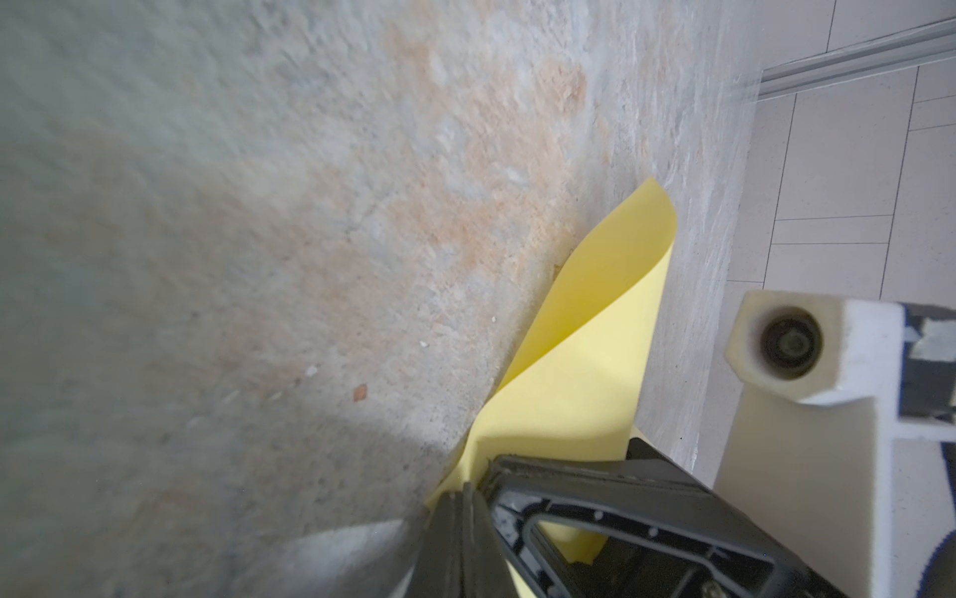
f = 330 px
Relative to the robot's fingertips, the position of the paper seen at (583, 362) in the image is higher.
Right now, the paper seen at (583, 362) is 0.052 m from the gripper tips.
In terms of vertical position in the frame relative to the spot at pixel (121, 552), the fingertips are further up.
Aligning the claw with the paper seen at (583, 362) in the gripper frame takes 0.037 m right and 0.028 m up.
